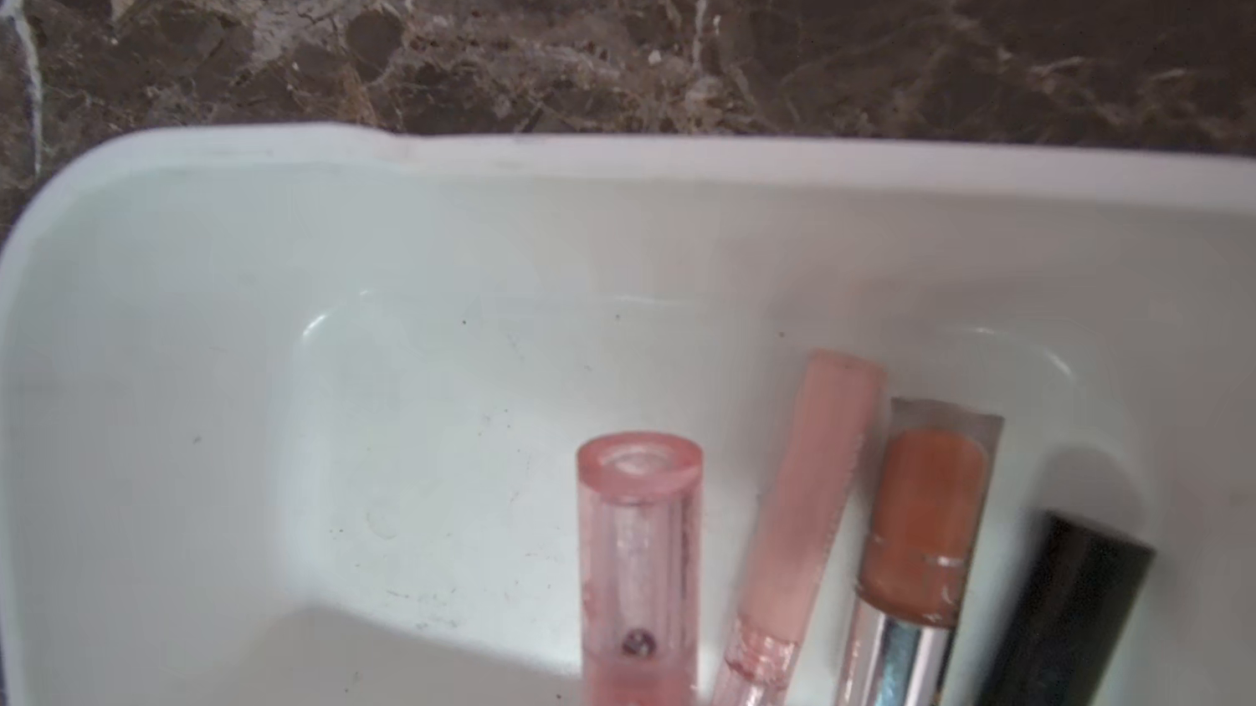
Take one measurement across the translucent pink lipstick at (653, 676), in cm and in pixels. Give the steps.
Actual size ≈ 1.5 cm
Edge pixels: (583, 676), (694, 676)
Size in pixels = 694 − 583 = 111 px
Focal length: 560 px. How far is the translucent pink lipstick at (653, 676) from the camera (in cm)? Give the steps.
Distance from the camera = focal length × actual size / size in pixels = 560 × 1.5 / 111 = 7.6 cm
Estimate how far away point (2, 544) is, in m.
0.112
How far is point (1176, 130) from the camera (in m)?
0.120
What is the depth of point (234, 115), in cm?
16.3
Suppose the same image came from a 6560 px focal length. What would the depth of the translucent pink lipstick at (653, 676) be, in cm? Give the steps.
Distance from the camera = focal length × actual size / size in pixels = 6560 × 1.5 / 111 = 88.6 cm
